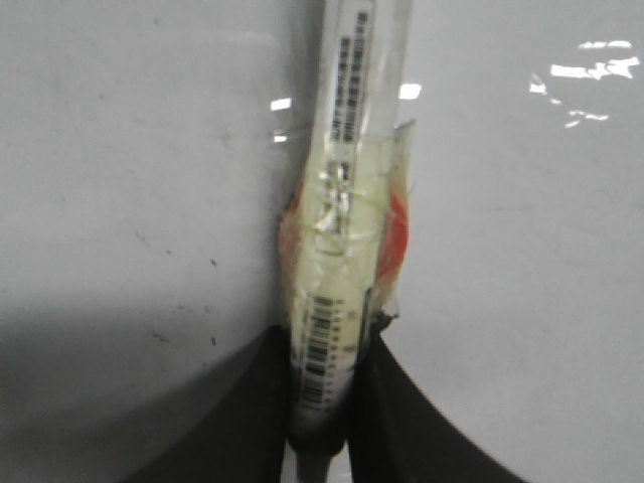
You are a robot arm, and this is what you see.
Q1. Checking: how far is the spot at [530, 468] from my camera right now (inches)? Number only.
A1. 5.9

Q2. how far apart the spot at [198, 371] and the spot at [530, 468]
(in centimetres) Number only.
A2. 10.4

